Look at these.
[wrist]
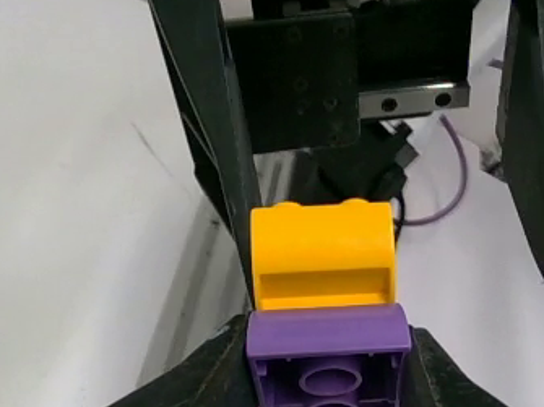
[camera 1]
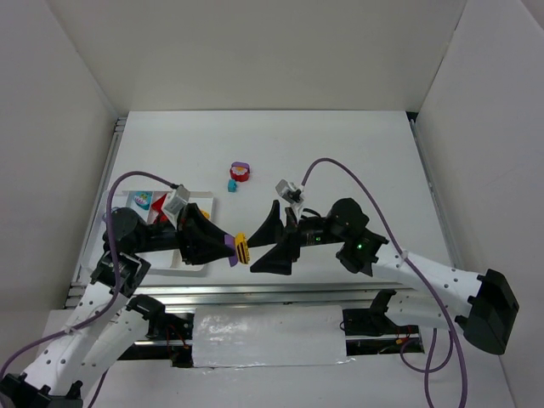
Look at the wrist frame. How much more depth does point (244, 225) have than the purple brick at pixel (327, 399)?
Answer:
~0.035 m
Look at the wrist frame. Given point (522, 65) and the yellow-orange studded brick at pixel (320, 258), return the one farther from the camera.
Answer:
Point (522, 65)
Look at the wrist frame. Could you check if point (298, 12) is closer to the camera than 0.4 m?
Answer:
Yes
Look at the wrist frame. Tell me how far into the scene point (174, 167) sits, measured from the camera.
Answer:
~0.614 m
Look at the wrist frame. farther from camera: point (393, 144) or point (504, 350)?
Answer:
Point (504, 350)
